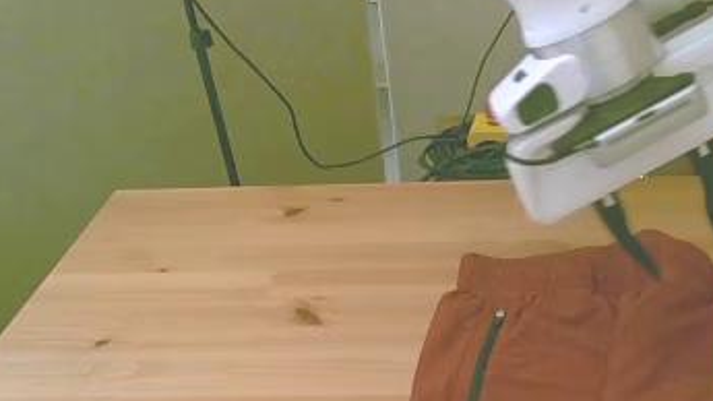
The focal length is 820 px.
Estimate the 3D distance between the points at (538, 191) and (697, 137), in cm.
12.7
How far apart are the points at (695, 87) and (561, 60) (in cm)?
11.0
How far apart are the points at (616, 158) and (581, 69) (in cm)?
8.3
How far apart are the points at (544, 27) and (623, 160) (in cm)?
12.0
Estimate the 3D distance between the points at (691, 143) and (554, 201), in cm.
11.2
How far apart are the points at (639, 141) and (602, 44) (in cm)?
9.1
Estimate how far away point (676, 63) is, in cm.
59.4
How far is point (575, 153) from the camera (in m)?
0.61
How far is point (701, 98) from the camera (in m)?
0.61
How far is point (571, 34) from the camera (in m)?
0.56
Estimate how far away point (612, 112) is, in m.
0.59
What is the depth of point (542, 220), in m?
0.63
